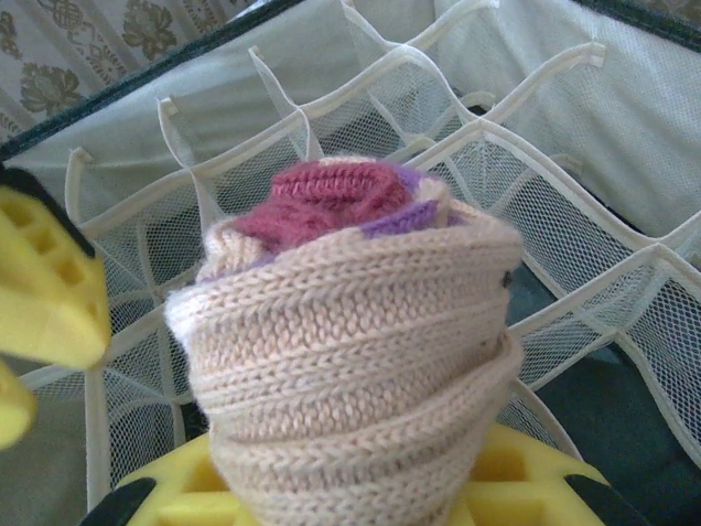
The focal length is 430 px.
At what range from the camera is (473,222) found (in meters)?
0.061

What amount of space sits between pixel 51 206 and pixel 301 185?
13.4 centimetres

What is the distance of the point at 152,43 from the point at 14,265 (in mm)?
535

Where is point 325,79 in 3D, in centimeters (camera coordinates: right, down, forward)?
(-1.8, -12.9, 30.4)

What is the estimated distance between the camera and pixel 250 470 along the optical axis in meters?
0.048

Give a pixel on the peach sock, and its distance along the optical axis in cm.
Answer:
[351,352], 4.8 cm

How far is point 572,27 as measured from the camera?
7.85 inches

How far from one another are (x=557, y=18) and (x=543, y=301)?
0.137m

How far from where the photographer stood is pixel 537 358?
0.646ft

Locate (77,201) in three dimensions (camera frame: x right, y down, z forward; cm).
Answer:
(-15.7, -3.5, 24.6)

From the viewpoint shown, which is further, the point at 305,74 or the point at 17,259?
the point at 305,74

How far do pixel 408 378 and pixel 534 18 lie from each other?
0.227 m

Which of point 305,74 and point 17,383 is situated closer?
point 17,383

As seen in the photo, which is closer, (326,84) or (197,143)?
(197,143)

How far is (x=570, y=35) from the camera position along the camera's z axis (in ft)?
0.664

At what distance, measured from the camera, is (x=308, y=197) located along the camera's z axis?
0.201 feet

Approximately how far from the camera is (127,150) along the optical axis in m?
0.273

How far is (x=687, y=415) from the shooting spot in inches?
6.70
